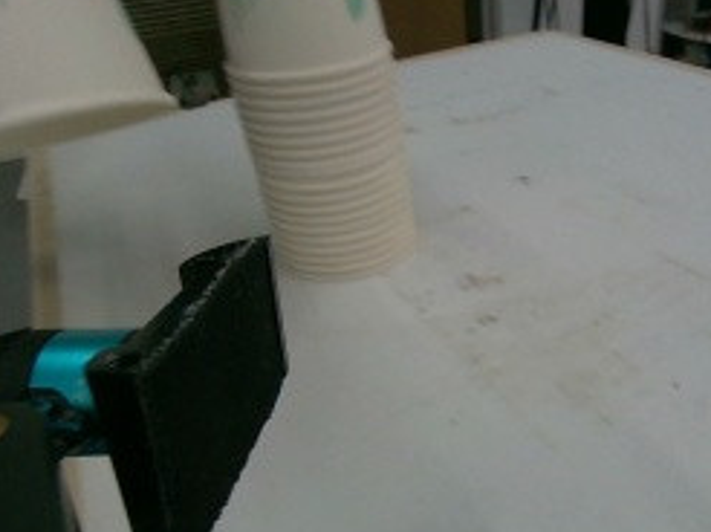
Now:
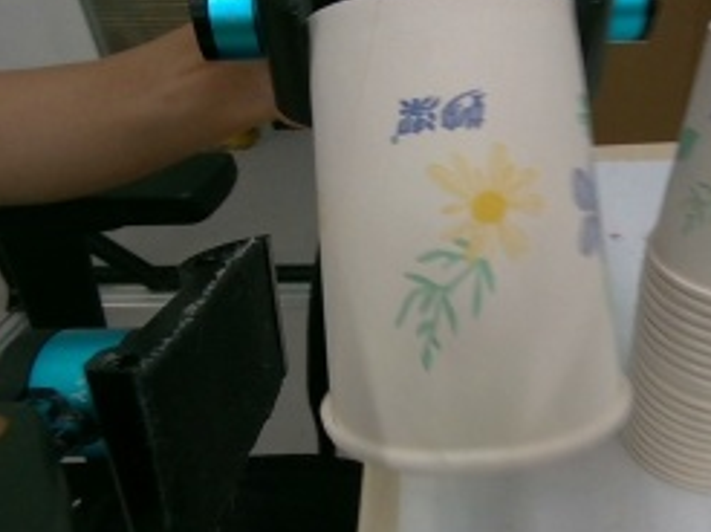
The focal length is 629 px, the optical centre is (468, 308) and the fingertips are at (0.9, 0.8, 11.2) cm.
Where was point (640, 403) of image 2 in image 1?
[273, 216]
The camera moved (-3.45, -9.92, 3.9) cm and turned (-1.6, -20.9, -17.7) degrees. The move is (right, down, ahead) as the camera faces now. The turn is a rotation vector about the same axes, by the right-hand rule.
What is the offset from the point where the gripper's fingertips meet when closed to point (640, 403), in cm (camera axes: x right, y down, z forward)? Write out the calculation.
In image 1: (273, 216)
Lens distortion: small
With the camera's turn undone = (273, 216) rotated by (1.6, 20.9, 17.7) degrees = (543, 183)
Disparity in y = 183 − 403 = -220 px
Pixels from centre = 183 − 308 = -125 px
Depth = (focal length × move down − pixels from centre × move ahead) ÷ disparity = (629 × (-9.92) − (-125) × 3.9) ÷ (-220) = (-6239.68 − (-487.5)) ÷ (-220) = -5752.18 ÷ (-220) = 26.1 cm
Right of the camera = (x − centre x) × depth ÷ focal length = (640 − 468) × 26.1 ÷ 629 = 7.1 cm
Down from the camera = (y − centre y) × depth ÷ focal length = (403 − 308) × 26.1 ÷ 629 = 3.9 cm
Offset = (right, down, depth) − fingertips = (7.1, 3.9, 26.1) − (0.9, 0.8, 11.2) = (6.2, 3.1, 14.9) cm
Would the fingertips close on that exact spot? no
